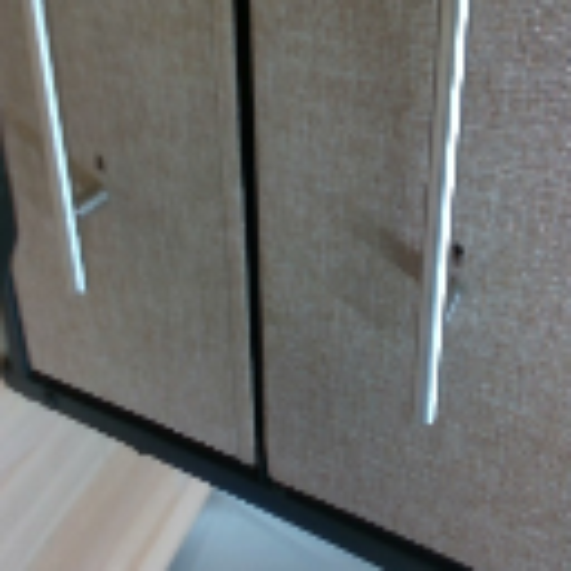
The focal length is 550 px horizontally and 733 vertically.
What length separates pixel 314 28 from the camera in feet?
0.857

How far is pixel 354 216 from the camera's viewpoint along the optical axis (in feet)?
0.923

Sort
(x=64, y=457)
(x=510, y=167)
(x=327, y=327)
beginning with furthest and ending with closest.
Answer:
(x=64, y=457) → (x=327, y=327) → (x=510, y=167)

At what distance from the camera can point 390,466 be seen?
31.9cm

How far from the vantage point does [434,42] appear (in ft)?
0.792

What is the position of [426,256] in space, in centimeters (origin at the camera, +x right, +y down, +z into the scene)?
(6.3, -0.9, 24.7)

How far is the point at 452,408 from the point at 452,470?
0.098 ft

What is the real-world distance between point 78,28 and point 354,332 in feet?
0.661

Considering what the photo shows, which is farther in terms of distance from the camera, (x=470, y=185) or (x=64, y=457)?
(x=64, y=457)

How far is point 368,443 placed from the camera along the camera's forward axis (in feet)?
1.053

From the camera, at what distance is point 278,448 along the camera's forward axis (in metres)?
0.352

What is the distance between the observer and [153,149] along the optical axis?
319 mm

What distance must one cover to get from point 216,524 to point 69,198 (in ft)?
1.948

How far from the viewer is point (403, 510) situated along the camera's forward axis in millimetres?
325

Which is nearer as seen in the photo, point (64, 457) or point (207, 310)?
point (207, 310)

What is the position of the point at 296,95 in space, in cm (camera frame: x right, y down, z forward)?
(0.5, -7.0, 27.5)

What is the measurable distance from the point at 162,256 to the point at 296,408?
0.108 m

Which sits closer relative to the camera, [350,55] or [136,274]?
[350,55]

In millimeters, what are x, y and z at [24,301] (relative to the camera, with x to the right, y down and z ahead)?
(-192, 10, 408)

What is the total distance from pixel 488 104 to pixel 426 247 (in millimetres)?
52

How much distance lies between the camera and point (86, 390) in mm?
409

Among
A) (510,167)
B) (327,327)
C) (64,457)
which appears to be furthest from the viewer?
(64,457)

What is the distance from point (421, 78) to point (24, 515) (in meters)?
0.434
